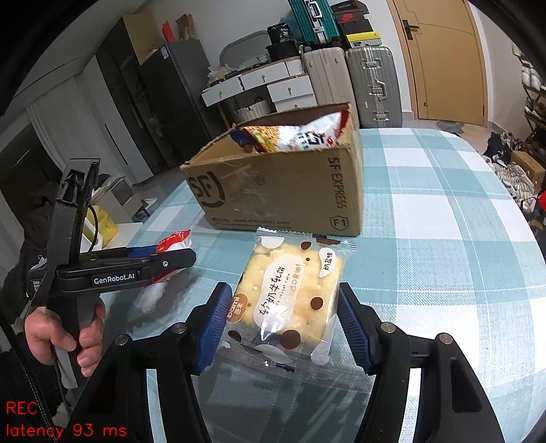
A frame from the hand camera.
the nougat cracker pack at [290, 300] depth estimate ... 10.4 centimeters
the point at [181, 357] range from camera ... 5.7 centimeters
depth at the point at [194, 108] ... 156.6 centimeters
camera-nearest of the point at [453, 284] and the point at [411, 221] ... the point at [453, 284]
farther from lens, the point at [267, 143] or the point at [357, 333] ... the point at [267, 143]
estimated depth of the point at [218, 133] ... 185.8 centimeters
